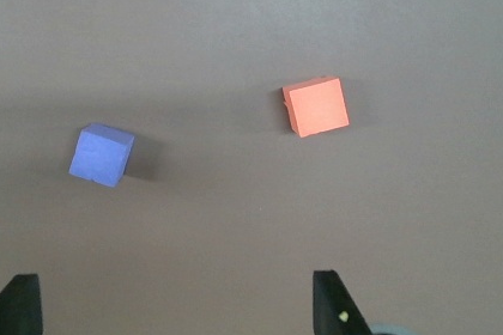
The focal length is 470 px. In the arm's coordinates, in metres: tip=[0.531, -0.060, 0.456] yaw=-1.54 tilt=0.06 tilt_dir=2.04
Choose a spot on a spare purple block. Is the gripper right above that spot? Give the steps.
Spare purple block: at (101, 154)
Where the gripper would land: (214, 106)
Offset right in the picture ≈ -0.140 m
Offset up in the picture ≈ -0.051 m
Picture right, in the arm's axes = (cos(yaw), sin(yaw)) = (cos(-1.54), sin(-1.54)) = (0.031, -1.000)
Picture up, in the arm's axes = (-sin(yaw), cos(yaw)) = (1.000, 0.031)
Move = offset right × picture right + offset up × picture up = -0.140 × (0.031, -1.000) + (-0.051) × (1.000, 0.031) = (-0.055, 0.138) m
New position = tip + move = (0.531, -0.060) + (-0.055, 0.138) = (0.476, 0.078) m
Length of the move = √((-0.055)² + 0.138²) = 0.149 m
Lined up (within 0.02 m)? 0.149 ≥ 0.02, so no
